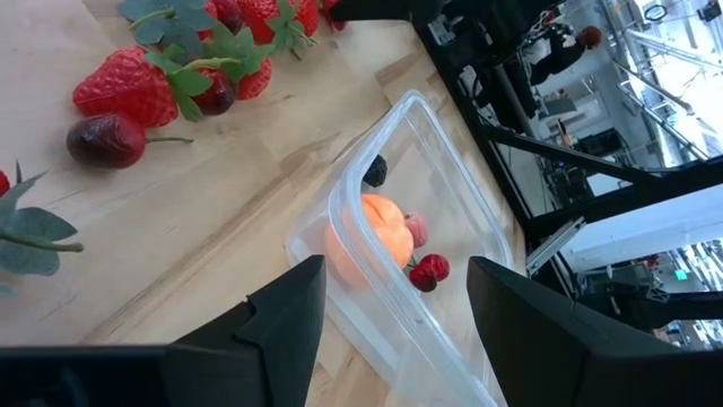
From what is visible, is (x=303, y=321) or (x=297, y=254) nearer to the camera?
(x=303, y=321)

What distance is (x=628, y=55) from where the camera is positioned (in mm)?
3052

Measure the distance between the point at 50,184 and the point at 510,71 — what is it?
0.831 m

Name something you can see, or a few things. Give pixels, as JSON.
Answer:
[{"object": "pale orange round fruit", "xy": [382, 231]}]

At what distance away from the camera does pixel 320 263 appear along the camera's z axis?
3.86 inches

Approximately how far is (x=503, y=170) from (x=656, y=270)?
310.1 centimetres

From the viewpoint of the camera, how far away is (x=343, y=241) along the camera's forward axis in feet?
0.523

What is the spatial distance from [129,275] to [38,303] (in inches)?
1.07

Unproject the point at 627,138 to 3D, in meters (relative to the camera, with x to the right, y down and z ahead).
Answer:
(2.237, -0.600, 3.076)

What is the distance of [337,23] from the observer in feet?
1.163

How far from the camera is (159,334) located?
13.8 centimetres

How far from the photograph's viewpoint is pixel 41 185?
0.124 m

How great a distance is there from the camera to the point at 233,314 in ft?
0.226

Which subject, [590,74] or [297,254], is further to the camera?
[590,74]

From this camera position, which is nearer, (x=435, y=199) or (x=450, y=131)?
(x=435, y=199)

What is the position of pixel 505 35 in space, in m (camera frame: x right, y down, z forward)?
(0.220, -0.270, 0.565)

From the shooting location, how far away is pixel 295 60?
28.1 centimetres

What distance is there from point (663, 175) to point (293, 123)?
23.67 inches
